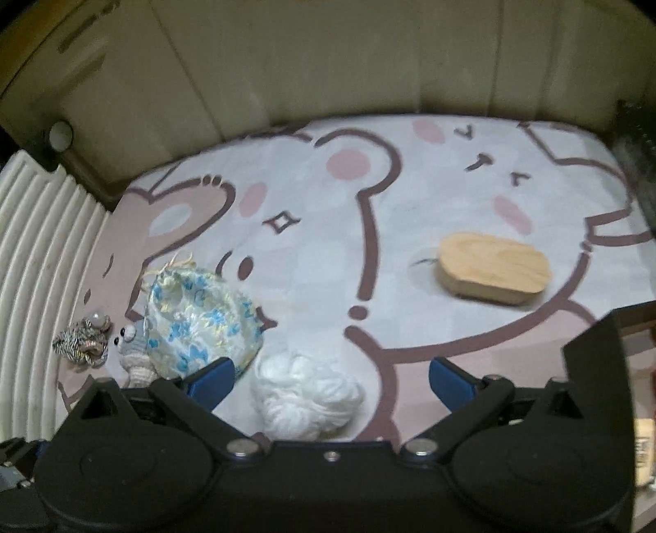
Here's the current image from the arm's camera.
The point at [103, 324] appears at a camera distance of 252mm.
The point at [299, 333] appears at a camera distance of 226mm.
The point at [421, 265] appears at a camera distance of 234mm.
